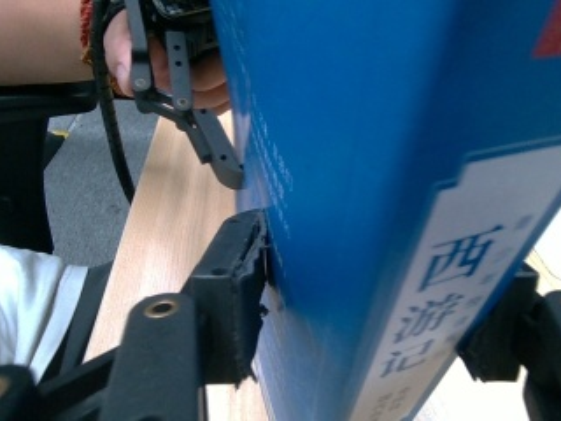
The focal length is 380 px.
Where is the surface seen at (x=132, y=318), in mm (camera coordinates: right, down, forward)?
(-24, 18, 65)

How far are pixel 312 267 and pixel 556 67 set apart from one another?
47 mm

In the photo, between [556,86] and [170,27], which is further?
[170,27]

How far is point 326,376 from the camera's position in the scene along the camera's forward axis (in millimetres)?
74

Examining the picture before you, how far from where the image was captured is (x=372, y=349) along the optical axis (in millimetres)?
63

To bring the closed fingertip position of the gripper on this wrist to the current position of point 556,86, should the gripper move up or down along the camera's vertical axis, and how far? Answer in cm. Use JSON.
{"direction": "up", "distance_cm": 1.9}

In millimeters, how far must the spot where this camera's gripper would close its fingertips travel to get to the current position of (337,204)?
60

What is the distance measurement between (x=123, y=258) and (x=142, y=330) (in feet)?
0.791

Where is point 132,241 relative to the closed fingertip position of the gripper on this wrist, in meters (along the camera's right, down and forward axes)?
(-0.129, 0.017, 0.186)

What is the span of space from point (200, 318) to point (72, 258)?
1258 mm

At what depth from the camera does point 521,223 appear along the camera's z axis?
50 millimetres

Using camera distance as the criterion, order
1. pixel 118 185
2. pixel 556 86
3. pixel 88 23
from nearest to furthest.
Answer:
pixel 556 86
pixel 88 23
pixel 118 185

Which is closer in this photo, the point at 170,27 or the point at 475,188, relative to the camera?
the point at 475,188

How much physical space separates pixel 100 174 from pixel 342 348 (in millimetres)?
1545

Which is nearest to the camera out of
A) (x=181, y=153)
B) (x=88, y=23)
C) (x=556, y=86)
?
(x=556, y=86)

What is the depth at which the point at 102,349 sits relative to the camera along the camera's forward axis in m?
0.235

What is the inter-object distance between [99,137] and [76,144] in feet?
0.288

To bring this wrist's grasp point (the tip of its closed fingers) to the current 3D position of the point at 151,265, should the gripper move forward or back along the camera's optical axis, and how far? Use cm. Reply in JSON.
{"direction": "forward", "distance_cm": 17.0}

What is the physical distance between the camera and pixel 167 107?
214mm

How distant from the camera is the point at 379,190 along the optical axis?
0.043 m

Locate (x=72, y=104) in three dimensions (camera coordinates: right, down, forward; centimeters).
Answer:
(-19.8, -10.2, 38.3)

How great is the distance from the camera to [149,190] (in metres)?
0.341

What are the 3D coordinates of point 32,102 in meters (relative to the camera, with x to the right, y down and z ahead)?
(-0.227, -0.099, 0.369)

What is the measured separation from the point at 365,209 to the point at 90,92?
40.7 centimetres

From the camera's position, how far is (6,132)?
0.383 metres

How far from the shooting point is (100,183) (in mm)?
1420

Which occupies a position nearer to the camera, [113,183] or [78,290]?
[78,290]
